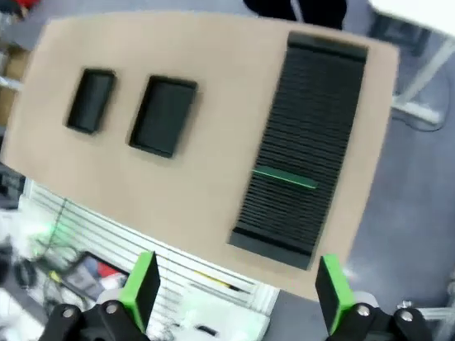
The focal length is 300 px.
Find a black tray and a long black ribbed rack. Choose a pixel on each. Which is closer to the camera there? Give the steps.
Black tray: pixel (168, 96), depth ≈ 70.6 cm
Long black ribbed rack: pixel (310, 124), depth ≈ 59.2 cm
Comparison: 59.2 < 70.6
Answer: long black ribbed rack
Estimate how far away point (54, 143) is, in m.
0.808
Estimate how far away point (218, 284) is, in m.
0.783
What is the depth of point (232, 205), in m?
0.650
